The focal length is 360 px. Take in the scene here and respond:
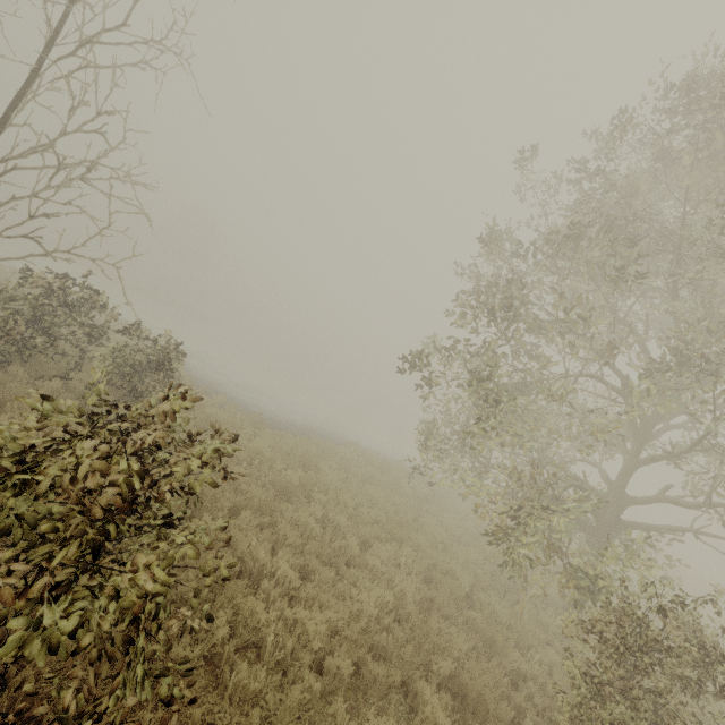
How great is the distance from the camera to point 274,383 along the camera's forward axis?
98.2 feet

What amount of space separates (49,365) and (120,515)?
9434mm

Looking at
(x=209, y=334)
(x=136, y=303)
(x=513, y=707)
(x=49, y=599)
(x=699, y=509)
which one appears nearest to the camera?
(x=49, y=599)

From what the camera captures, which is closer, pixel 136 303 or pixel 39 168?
pixel 39 168

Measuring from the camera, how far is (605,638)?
14.9 ft

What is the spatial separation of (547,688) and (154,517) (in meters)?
6.69

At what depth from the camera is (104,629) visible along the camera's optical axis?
2.06 metres

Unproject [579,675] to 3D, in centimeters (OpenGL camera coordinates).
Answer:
(266, -384, -445)

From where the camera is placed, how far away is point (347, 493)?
9.89 meters

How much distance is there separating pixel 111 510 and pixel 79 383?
336 inches

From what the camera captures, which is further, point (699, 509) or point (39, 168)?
point (699, 509)

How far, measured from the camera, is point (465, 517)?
14.8 meters

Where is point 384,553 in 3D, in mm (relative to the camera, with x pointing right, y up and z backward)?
(469, -4056, -7703)

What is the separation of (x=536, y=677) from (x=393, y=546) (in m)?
3.50

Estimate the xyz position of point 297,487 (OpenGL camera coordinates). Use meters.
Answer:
(-1.58, -3.04, -8.80)

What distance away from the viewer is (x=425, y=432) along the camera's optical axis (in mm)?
12508

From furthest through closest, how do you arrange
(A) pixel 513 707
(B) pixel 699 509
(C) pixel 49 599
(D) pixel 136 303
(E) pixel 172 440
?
(D) pixel 136 303
(B) pixel 699 509
(A) pixel 513 707
(E) pixel 172 440
(C) pixel 49 599

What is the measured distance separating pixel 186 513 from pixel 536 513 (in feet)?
20.7

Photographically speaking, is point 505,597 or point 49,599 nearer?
point 49,599

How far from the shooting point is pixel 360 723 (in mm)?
4340

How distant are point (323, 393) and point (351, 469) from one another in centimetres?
2764
